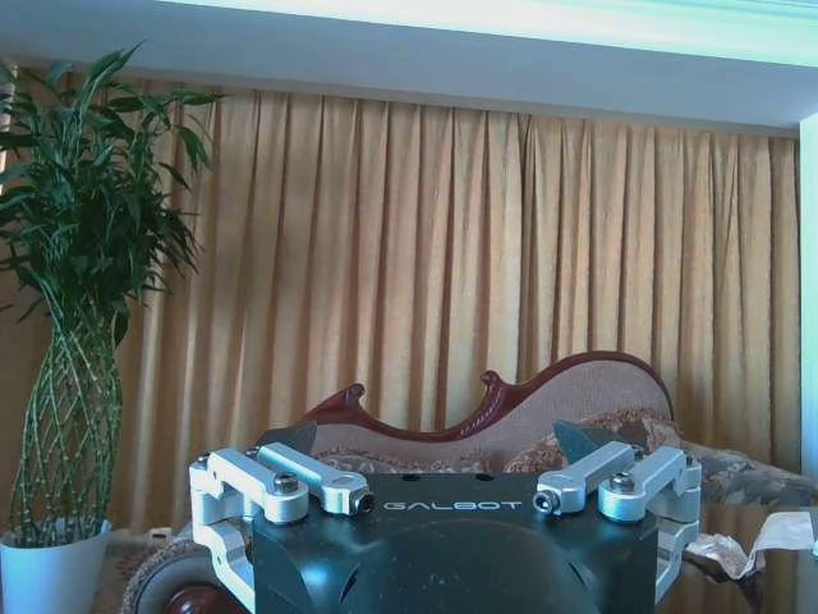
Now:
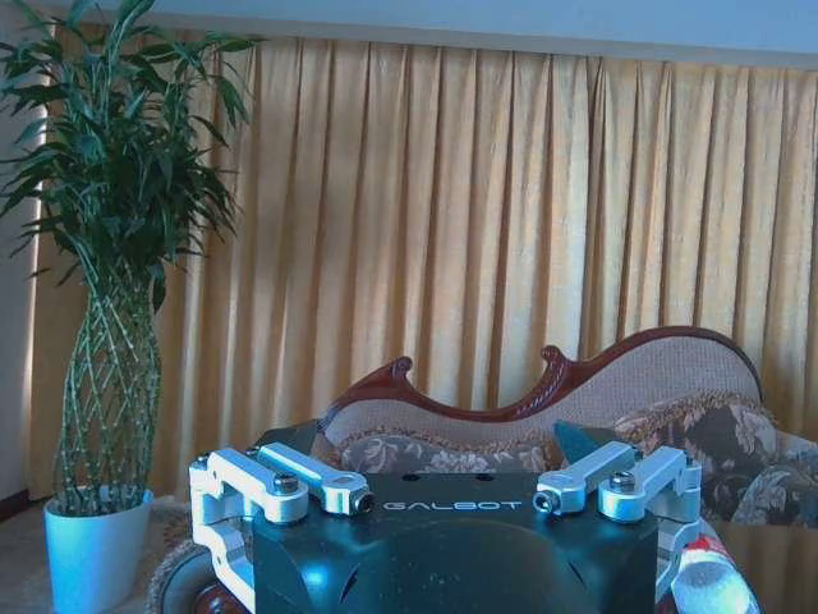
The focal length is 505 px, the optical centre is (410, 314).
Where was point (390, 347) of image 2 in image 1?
[343, 375]
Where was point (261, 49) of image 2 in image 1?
[221, 102]
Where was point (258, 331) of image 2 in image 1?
[216, 363]
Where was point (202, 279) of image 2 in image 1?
[161, 313]
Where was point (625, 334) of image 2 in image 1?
[558, 359]
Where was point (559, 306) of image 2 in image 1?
[498, 335]
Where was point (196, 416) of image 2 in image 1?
[152, 447]
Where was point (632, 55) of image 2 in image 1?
[558, 114]
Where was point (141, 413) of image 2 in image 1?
[102, 444]
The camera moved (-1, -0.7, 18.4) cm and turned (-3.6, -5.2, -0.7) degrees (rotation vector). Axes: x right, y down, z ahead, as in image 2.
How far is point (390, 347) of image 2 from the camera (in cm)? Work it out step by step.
Match in image 1: (343, 375)
Lens distortion: small
With the camera's turn undone = (343, 375) rotated by (3.6, 5.2, 0.7) degrees = (389, 342)
Disparity in y = 342 - 347 = -5 px, too small to triangulate
Estimated depth: about 243.1 cm
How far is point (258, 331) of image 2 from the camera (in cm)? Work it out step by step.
Match in image 1: (216, 363)
Lens distortion: small
With the camera's turn undone = (216, 363) rotated by (3.6, 5.2, 0.7) degrees = (267, 328)
Disparity in x = 267 - 258 = 9 px, too small to triangulate
Estimated depth: about 243.6 cm
